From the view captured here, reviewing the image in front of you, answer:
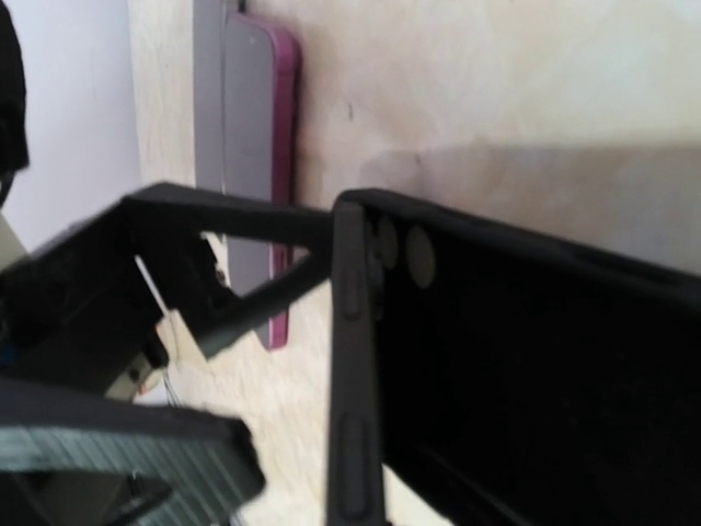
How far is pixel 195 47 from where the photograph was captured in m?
0.298

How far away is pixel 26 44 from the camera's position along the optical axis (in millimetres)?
601

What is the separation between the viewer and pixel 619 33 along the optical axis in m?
0.082

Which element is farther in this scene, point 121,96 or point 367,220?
point 121,96

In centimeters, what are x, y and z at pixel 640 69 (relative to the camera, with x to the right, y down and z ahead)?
(4.7, -3.1, 8.0)

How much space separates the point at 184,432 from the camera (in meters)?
0.083

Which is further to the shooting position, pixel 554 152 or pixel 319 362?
pixel 319 362

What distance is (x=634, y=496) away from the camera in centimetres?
8.9

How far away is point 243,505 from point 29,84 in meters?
0.694

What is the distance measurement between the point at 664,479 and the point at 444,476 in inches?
2.58

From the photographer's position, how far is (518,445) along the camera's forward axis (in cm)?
11.6

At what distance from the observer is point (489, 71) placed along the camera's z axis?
0.111 metres

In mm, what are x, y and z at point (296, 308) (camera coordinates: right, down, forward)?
(-21, 19, 238)

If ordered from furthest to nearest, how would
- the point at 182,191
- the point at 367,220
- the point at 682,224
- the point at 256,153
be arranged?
the point at 256,153 → the point at 182,191 → the point at 367,220 → the point at 682,224

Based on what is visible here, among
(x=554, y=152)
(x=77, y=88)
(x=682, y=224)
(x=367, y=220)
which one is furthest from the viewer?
(x=77, y=88)

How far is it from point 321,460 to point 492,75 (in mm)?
187

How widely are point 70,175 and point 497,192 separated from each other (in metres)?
0.684

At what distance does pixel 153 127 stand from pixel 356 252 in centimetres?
46.9

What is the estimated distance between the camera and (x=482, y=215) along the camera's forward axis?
0.121m

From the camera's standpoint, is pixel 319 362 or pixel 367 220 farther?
pixel 319 362

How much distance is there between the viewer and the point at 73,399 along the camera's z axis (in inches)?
3.47

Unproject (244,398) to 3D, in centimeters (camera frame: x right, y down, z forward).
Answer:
(-6.4, 8.6, 35.0)

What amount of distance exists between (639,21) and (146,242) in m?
0.162
